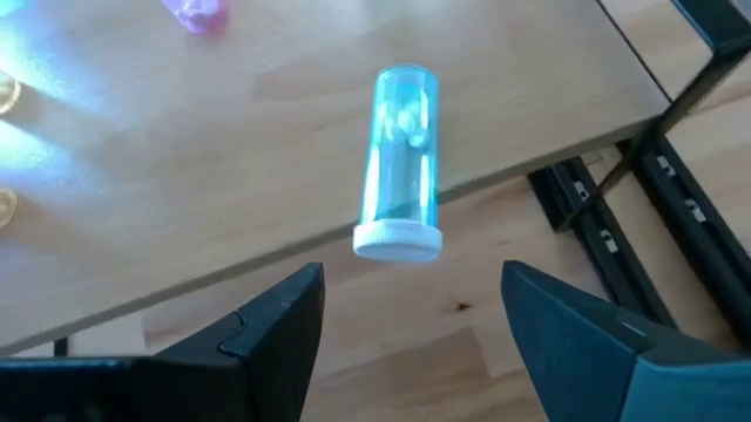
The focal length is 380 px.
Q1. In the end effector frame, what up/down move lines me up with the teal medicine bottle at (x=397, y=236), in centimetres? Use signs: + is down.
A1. -1.0

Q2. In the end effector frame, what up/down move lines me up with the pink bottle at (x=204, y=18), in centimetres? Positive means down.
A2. -7.9

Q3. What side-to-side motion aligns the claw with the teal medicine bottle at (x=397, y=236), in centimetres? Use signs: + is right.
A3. -0.7

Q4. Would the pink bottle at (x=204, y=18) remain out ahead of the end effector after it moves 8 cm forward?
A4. yes

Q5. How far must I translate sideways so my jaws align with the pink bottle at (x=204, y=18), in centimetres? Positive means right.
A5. -9.5

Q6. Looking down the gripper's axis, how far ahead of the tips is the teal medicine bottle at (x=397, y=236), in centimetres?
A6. 0.6

